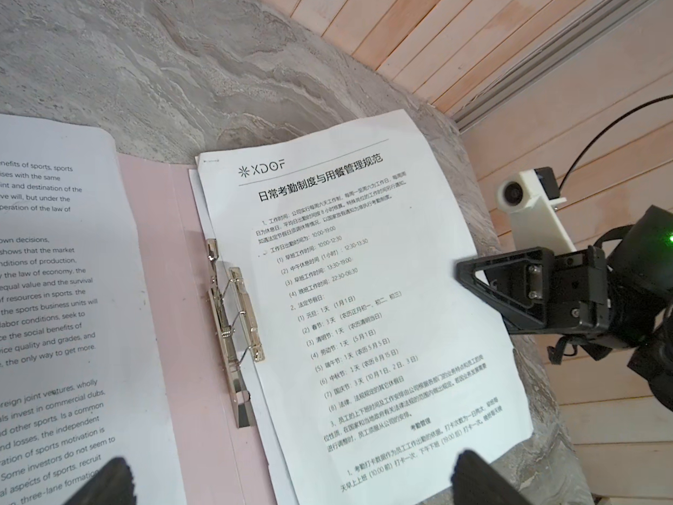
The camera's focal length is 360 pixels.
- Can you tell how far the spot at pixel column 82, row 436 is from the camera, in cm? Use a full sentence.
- The z-distance from the camera to the spot at pixel column 82, row 436 is 18.2cm.
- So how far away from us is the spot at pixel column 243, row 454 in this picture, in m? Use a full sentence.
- The camera is separated from the spot at pixel column 243, row 454 by 0.242m.
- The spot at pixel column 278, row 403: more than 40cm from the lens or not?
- no
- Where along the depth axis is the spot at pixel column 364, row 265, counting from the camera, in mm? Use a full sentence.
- The spot at pixel column 364, row 265 is at a depth of 317mm.
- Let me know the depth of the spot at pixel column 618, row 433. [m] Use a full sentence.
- Looking through the camera, the spot at pixel column 618, row 433 is about 0.665m away.
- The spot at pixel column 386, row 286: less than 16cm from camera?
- no
